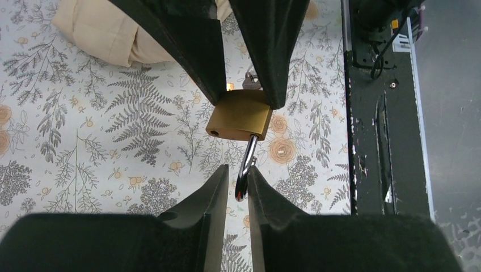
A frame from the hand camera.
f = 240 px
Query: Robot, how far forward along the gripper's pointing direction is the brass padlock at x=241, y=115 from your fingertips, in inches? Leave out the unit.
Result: 0.8
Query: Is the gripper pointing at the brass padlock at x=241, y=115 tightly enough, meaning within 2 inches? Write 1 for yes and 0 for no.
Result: 1
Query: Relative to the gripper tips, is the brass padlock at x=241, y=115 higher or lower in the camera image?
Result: higher
